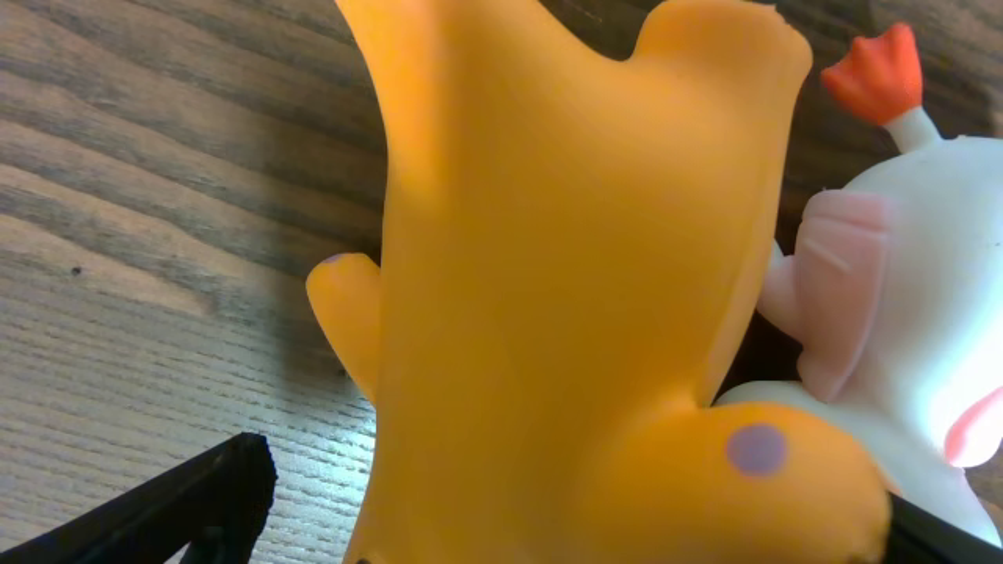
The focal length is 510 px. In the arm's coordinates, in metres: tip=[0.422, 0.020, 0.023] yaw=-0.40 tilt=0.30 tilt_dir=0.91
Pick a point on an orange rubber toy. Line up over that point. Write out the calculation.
Orange rubber toy: at (535, 336)
Where the gripper would land: (500, 463)
Error right in the picture ≈ 0.004 m
Error up in the picture ≈ 0.030 m
Picture right, in the arm's axes = (cos(yaw), sin(yaw)) = (cos(-0.40), sin(-0.40)) = (0.921, -0.389)
Picture up, in the arm's axes = (-sin(yaw), cos(yaw)) = (0.389, 0.921)
Move = error right · picture right + error up · picture up = 0.004 · (0.921, -0.389) + 0.030 · (0.389, 0.921) = (0.015, 0.026) m
Goal = tip + move = (0.422, 0.020) + (0.015, 0.026) = (0.437, 0.046) m
Distance to move = √(0.015² + 0.026²) = 0.030 m
Lined up before the move (within 0.02 m)? 0.030 ≥ 0.02, so no
